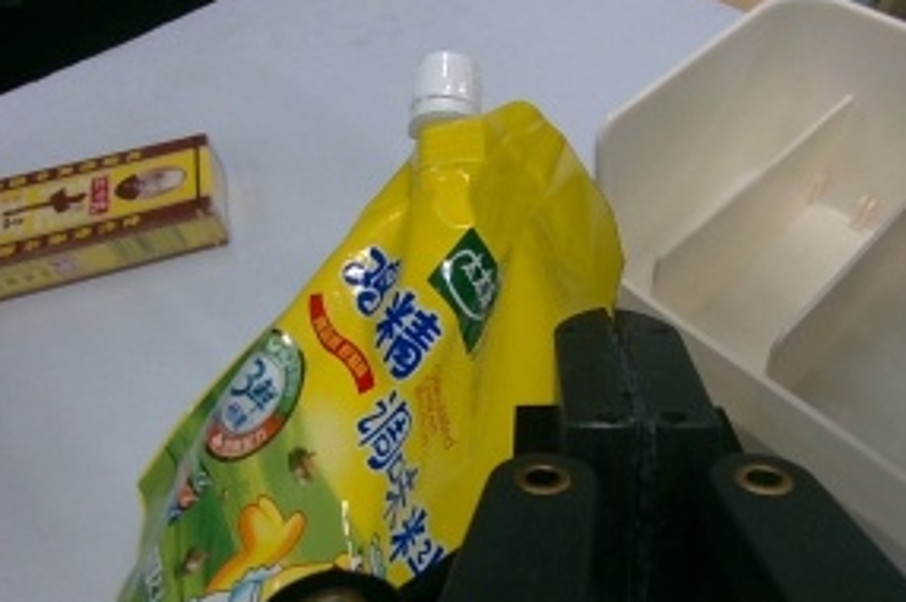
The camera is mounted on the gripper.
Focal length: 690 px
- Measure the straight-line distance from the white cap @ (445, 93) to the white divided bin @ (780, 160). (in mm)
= 134
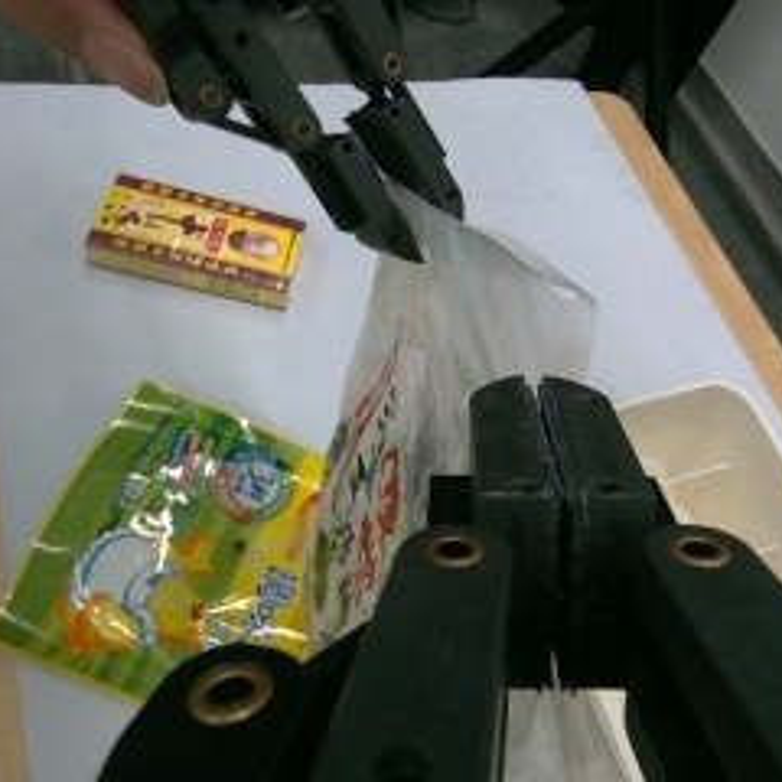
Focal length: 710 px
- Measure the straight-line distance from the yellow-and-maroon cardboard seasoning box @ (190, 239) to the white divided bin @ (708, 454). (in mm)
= 341
